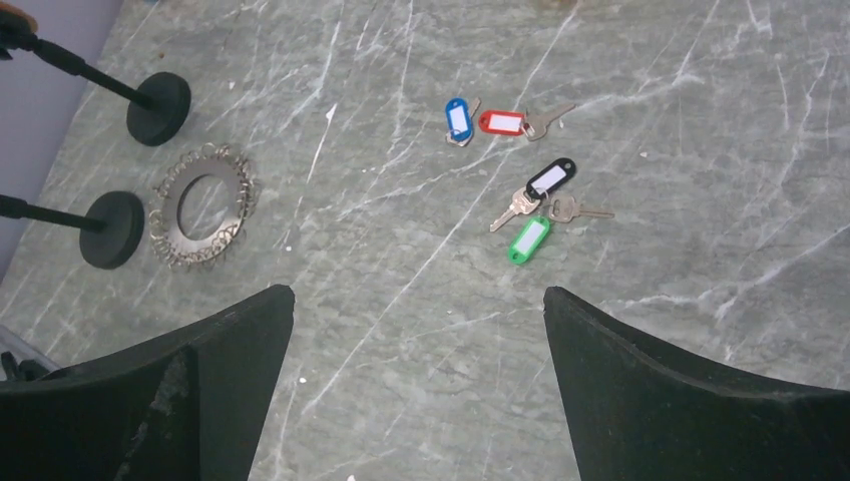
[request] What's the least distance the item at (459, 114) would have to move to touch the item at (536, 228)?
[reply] 0.106 metres
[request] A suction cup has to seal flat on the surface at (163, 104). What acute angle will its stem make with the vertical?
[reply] 5°
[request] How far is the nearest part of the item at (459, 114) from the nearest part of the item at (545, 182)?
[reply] 0.078 metres
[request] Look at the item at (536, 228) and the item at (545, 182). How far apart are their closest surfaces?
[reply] 0.018 metres
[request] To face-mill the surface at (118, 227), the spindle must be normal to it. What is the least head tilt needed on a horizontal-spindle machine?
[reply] 85°
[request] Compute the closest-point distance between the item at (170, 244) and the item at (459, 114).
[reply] 0.247 metres
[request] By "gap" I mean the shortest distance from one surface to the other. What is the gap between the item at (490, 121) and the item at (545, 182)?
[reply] 0.046 metres
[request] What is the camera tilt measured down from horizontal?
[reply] 65°
